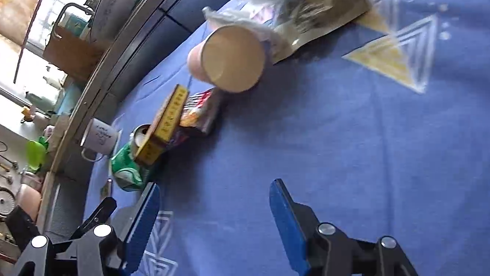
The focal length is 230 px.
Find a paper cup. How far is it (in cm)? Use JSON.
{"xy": [230, 59], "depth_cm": 22.4}
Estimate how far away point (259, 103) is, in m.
0.231
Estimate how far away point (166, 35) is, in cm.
69.1
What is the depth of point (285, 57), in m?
0.215
